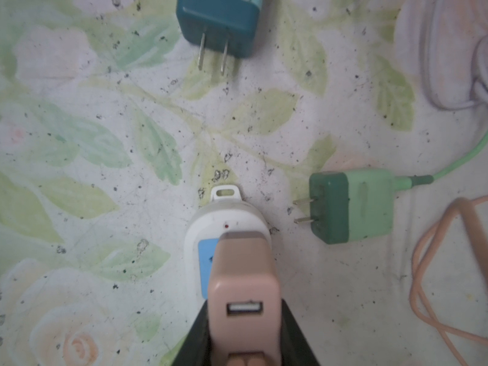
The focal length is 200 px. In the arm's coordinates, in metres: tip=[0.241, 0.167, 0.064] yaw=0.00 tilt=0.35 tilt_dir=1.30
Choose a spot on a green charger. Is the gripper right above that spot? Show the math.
Green charger: at (354, 206)
Going straight down, the gripper lands at: (242, 311)
Gap right in the picture ≈ 0.069 m
Gap up in the picture ≈ 0.039 m
Picture right, in the arm's axes = (cos(yaw), sin(yaw)) = (cos(0.00), sin(0.00)) = (1.000, 0.000)
Picture up, in the arm's axes = (-sin(yaw), cos(yaw)) = (0.000, 1.000)
Move = gap right × picture right + gap up × picture up = 0.069 × (1.000, 0.000) + 0.039 × (0.000, 1.000) = (0.069, 0.039) m
Target = tip + move = (0.241, 0.167) + (0.069, 0.039) = (0.310, 0.206) m
Length of the move = √(0.069² + 0.039²) = 0.079 m
Lined up (within 0.02 m)? 0.079 ≥ 0.02, so no
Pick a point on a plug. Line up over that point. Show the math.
Plug: at (243, 273)
Going straight down, the gripper lands at: (242, 311)
Gap right in the picture ≈ -0.002 m
Gap up in the picture ≈ 0.029 m
Picture right, in the arm's axes = (cos(yaw), sin(yaw)) = (cos(0.00), sin(0.00)) = (1.000, 0.000)
Picture up, in the arm's axes = (-sin(yaw), cos(yaw)) = (0.000, 1.000)
Move = gap right × picture right + gap up × picture up = -0.002 × (1.000, 0.000) + 0.029 × (0.000, 1.000) = (-0.002, 0.029) m
Target = tip + move = (0.241, 0.167) + (-0.002, 0.029) = (0.239, 0.196) m
Length of the move = √((-0.002)² + 0.029²) = 0.029 m
Already lined up (within 0.02 m)? 0.029 ≥ 0.02, so no
